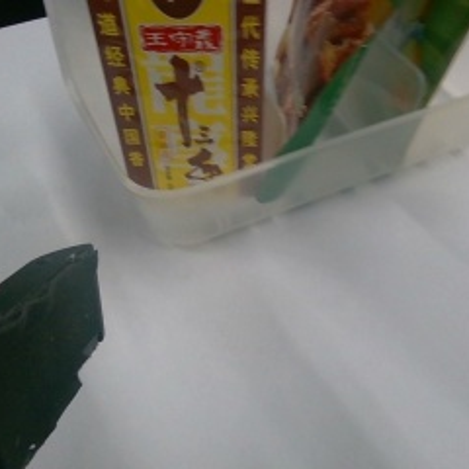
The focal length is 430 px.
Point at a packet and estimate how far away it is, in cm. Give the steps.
Position in the image: (182, 45)
Endpoints: (110, 94), (262, 94)
Apparent size = 262 - 110 = 152 px
True size ≈ 5.7 cm
Distance = focal length · true size / apparent size = 430 · 5.7 / 152 = 16.1 cm
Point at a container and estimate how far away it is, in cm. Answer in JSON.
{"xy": [378, 139], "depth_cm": 19.8}
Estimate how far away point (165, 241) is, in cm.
21.2
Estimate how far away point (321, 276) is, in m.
0.20
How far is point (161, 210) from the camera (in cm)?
17.9
